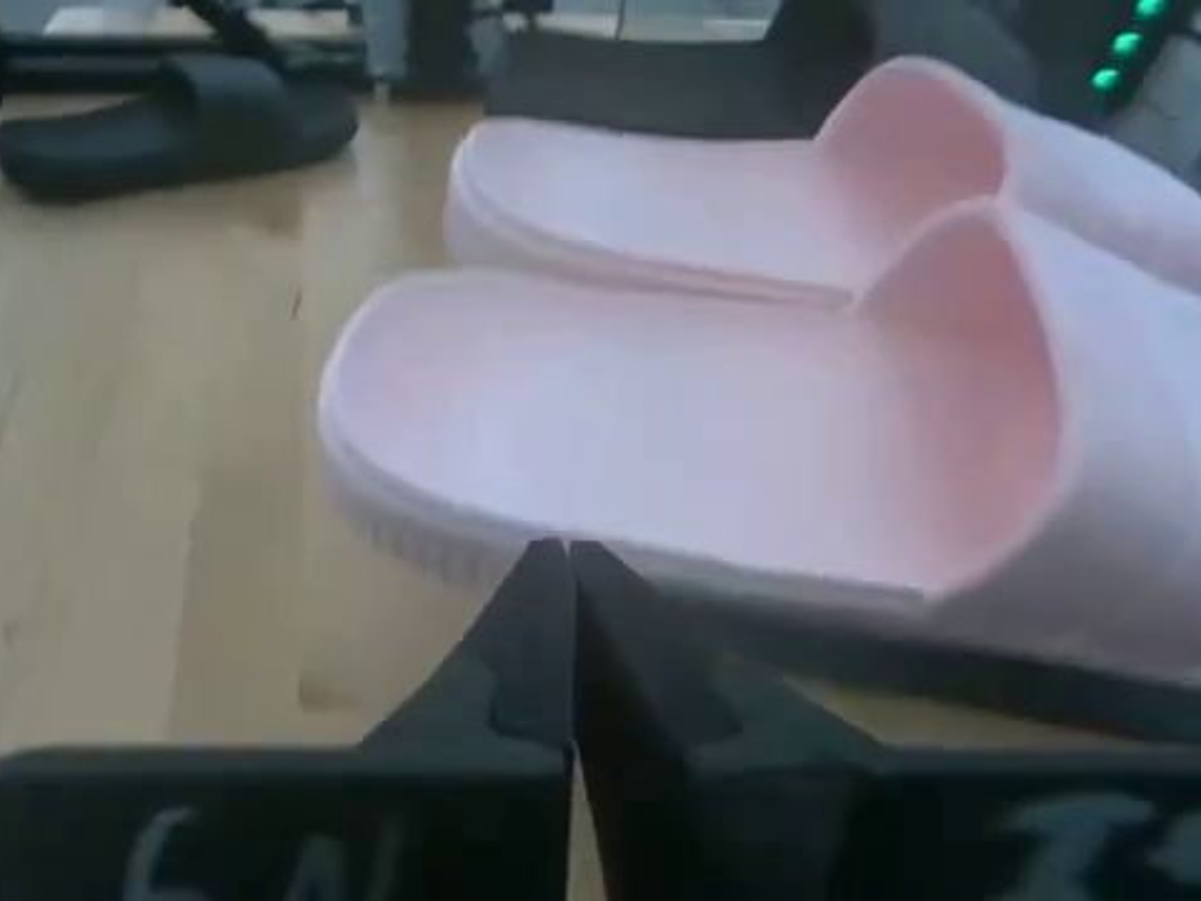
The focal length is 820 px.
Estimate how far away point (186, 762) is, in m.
0.04
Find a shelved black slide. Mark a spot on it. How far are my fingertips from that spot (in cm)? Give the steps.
Where the fingertips would meet: at (579, 585), depth ≈ 10.9 cm
Shelved black slide: at (221, 123), depth ≈ 53.3 cm
Ahead = object depth - fingertip depth = 53.3 - 10.9 = 42.4 cm
Right of the fingertips ≈ -19.4 cm
Down from the fingertips ≈ -23.1 cm
Distance = √(ahead² + right² + down²) = √(42.4² + (-19.4)² + (-23.1)²) = 52.0 cm
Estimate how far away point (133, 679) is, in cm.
30.8
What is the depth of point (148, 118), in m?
0.55
